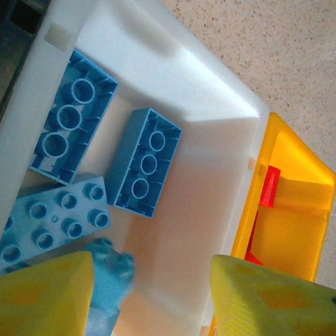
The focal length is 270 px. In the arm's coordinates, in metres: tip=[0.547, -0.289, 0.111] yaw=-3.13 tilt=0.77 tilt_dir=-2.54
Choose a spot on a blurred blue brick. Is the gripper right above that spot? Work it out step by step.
Blurred blue brick: at (107, 276)
Spot straight below the gripper: (73, 224)
Error right in the picture ≈ 0.014 m
Error up in the picture ≈ -0.027 m
Picture right, in the arm's axes = (cos(yaw), sin(yaw)) = (cos(-3.13), sin(-3.13)) = (-1.000, -0.012)
Picture up, in the arm's axes = (-sin(yaw), cos(yaw)) = (0.012, -1.000)
Move = error right · picture right + error up · picture up = 0.014 · (-1.000, -0.012) + (-0.027) · (0.012, -1.000) = (-0.014, 0.027) m
Goal = tip + move = (0.547, -0.289) + (-0.014, 0.027) = (0.533, -0.262) m
Length of the move = √((-0.014)² + 0.027²) = 0.030 m
Lined up (within 0.02 m)? 0.030 ≥ 0.02, so no
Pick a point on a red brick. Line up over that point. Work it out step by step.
Red brick: at (270, 185)
Spot straight below the gripper: (73, 224)
Error right in the picture ≈ 0.154 m
Error up in the picture ≈ 0.011 m
Picture right, in the arm's axes = (cos(yaw), sin(yaw)) = (cos(-3.13), sin(-3.13)) = (-1.000, -0.012)
Picture up, in the arm's axes = (-sin(yaw), cos(yaw)) = (0.012, -1.000)
Move = error right · picture right + error up · picture up = 0.154 · (-1.000, -0.012) + 0.011 · (0.012, -1.000) = (-0.154, -0.013) m
Goal = tip + move = (0.547, -0.289) + (-0.154, -0.013) = (0.393, -0.302) m
Length of the move = √((-0.154)² + (-0.013)²) = 0.155 m
Lined up before the move (within 0.02 m)? 0.155 ≥ 0.02, so no
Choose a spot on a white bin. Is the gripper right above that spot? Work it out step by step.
White bin: at (154, 56)
Spot straight below the gripper: (73, 224)
Error right in the picture ≈ 0.022 m
Error up in the picture ≈ 0.082 m
Picture right, in the arm's axes = (cos(yaw), sin(yaw)) = (cos(-3.13), sin(-3.13)) = (-1.000, -0.012)
Picture up, in the arm's axes = (-sin(yaw), cos(yaw)) = (0.012, -1.000)
Move = error right · picture right + error up · picture up = 0.022 · (-1.000, -0.012) + 0.082 · (0.012, -1.000) = (-0.021, -0.082) m
Goal = tip + move = (0.547, -0.289) + (-0.021, -0.082) = (0.526, -0.371) m
Length of the move = √((-0.021)² + (-0.082)²) = 0.085 m
Lined up (within 0.02 m)? 0.085 ≥ 0.02, so no
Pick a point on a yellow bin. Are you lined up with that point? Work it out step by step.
Yellow bin: at (288, 210)
Spot straight below the gripper: (73, 224)
Error right in the picture ≈ 0.183 m
Error up in the picture ≈ -0.013 m, after correcting for the viewing angle (in raw pixels, the point is above the landing spot)
Picture right, in the arm's axes = (cos(yaw), sin(yaw)) = (cos(-3.13), sin(-3.13)) = (-1.000, -0.012)
Picture up, in the arm's axes = (-sin(yaw), cos(yaw)) = (0.012, -1.000)
Move = error right · picture right + error up · picture up = 0.183 · (-1.000, -0.012) + (-0.013) · (0.012, -1.000) = (-0.183, 0.011) m
Goal = tip + move = (0.547, -0.289) + (-0.183, 0.011) = (0.364, -0.278) m
Length of the move = √((-0.183)² + 0.011²) = 0.183 m
Lined up (within 0.02 m)? 0.183 ≥ 0.02, so no
